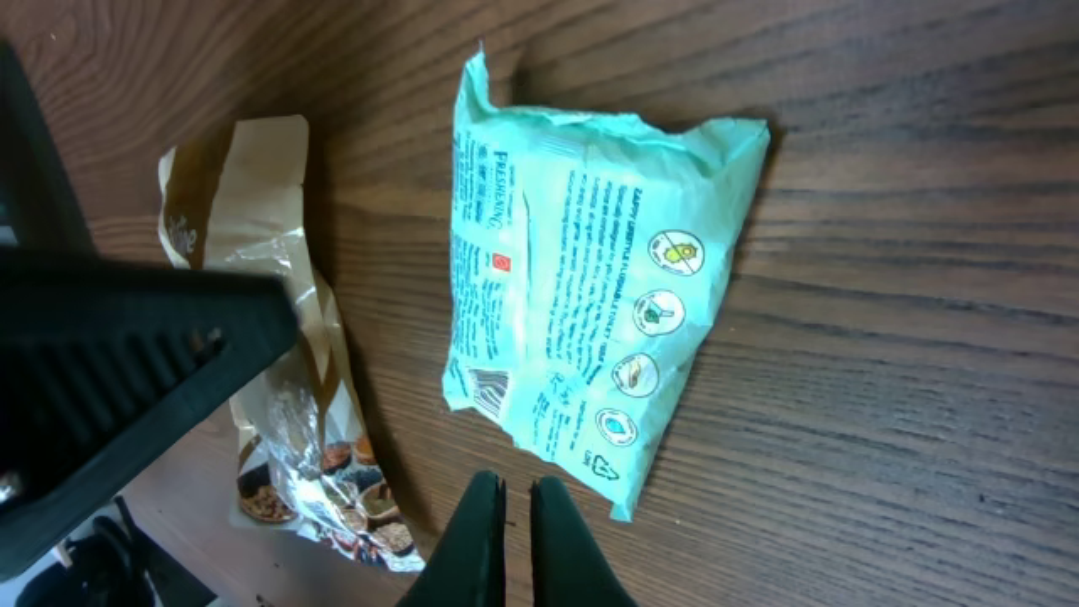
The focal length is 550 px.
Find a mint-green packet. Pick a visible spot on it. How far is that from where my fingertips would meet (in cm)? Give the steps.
Where the fingertips would meet: at (534, 501), depth ≈ 9.5 cm
Mint-green packet: at (601, 203), depth ≈ 12.4 cm
Forward = object depth − fingertip depth = 12.4 − 9.5 = 2.9 cm
Right of the fingertips ≈ 1.5 cm
Down from the fingertips ≈ -5.7 cm
Total distance = √(forward² + right² + down²) = √(2.9² + 1.5² + (-5.7)²) = 6.6 cm
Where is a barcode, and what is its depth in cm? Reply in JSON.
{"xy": [489, 380], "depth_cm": 17.0}
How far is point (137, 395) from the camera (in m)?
0.125
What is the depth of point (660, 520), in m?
0.180
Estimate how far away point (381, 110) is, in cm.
19.5
